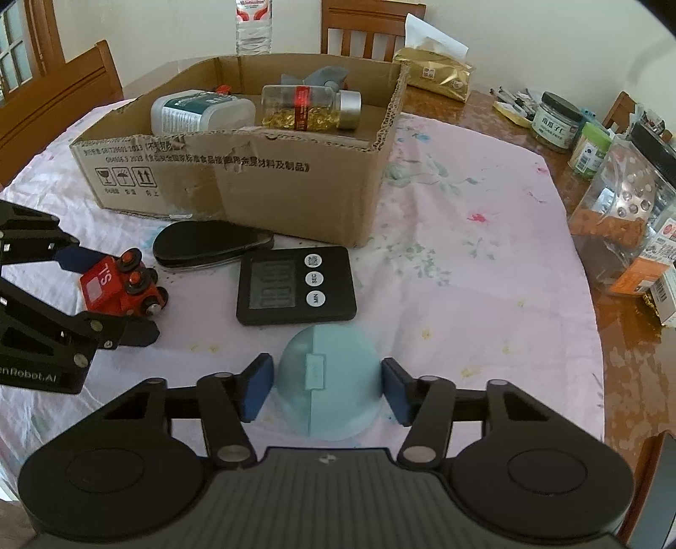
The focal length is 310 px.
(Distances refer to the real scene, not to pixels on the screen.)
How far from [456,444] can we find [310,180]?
158mm

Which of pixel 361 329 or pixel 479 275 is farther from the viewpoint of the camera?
pixel 479 275

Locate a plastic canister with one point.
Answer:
(625, 202)

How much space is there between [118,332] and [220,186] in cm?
10.7

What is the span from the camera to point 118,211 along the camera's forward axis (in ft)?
0.761

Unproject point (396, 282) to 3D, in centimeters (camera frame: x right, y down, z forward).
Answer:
(4.4, -0.5, 19.7)

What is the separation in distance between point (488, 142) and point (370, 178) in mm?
270

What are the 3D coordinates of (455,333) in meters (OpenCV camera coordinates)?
(0.077, 0.026, 0.177)

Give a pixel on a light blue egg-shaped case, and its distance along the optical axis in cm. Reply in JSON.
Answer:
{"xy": [327, 380], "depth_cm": 12.8}

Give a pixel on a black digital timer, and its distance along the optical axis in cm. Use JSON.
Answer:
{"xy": [295, 285], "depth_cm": 18.5}

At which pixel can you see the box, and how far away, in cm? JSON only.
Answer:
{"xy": [262, 168], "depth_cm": 16.6}

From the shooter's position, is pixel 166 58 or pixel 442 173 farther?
pixel 166 58

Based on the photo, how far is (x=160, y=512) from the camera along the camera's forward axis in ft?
0.118

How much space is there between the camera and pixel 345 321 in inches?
7.06

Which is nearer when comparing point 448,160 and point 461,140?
point 448,160

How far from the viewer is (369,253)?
0.686ft

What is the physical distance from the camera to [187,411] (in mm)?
84

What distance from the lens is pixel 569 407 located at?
0.146 m

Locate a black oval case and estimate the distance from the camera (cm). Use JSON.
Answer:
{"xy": [211, 249], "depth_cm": 19.5}

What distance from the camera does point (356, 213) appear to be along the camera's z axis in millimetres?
178

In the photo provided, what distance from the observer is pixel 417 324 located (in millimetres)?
180

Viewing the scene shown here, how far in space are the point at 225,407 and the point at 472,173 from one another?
303 millimetres
